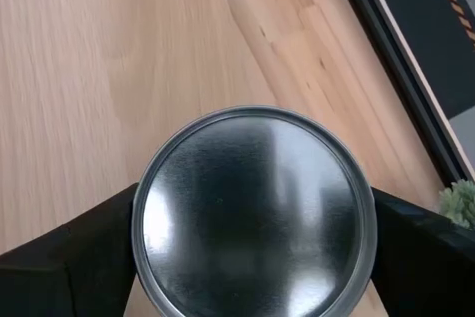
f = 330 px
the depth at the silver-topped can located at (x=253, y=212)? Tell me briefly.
Looks like 9.3 centimetres.
